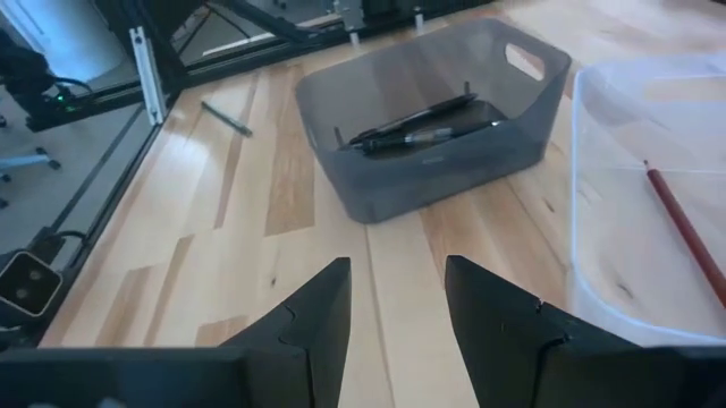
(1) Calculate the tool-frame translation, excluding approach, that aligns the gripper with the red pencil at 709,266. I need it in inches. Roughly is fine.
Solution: Go 7 inches to the right and 2 inches down.
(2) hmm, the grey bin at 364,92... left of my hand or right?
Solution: Pretty sure it's left.
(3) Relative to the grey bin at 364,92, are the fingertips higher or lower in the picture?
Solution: In the picture, the fingertips appear lower than the grey bin at 364,92.
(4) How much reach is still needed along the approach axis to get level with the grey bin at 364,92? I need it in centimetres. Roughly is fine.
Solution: Still 31 centimetres.
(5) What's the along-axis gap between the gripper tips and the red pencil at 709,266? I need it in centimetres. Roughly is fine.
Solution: 9 centimetres ahead.
